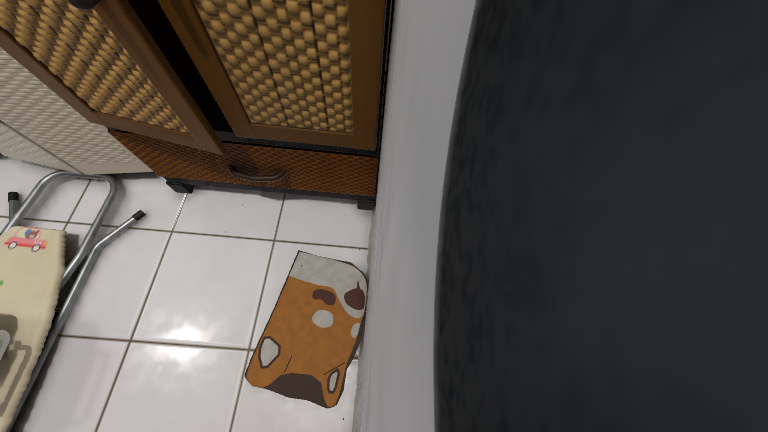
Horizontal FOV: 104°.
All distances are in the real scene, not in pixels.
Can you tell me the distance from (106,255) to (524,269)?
3.612 feet

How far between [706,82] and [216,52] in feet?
1.841

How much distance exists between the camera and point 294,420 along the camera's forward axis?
732 millimetres

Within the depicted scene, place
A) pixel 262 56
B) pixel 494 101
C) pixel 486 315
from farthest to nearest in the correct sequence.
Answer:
pixel 262 56, pixel 494 101, pixel 486 315

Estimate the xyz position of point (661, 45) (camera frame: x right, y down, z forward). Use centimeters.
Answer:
(10.7, -6.6, 11.6)

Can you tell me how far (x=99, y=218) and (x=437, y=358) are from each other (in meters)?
1.006

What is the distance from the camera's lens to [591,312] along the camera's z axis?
0.459 ft

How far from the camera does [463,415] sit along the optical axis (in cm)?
29.3

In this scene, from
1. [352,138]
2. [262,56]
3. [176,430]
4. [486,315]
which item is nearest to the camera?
[486,315]

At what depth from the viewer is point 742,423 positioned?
0.268 ft

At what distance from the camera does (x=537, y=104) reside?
20.6 centimetres

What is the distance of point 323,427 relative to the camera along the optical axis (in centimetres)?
73.0

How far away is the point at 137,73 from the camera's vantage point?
46.7 cm

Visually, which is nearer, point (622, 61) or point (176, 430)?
point (622, 61)

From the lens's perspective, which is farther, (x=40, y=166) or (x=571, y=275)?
(x=40, y=166)

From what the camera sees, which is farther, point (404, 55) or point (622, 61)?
point (622, 61)

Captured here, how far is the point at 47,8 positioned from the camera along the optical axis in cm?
39.4

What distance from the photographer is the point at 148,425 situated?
709 millimetres

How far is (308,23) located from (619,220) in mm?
442

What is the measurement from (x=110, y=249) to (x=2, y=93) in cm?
42.5

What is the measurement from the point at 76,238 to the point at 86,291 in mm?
171

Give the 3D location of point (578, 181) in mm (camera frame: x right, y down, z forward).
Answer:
(101, -18, 157)

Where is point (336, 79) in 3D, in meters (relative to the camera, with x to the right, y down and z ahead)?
(-0.079, -0.227, 0.504)
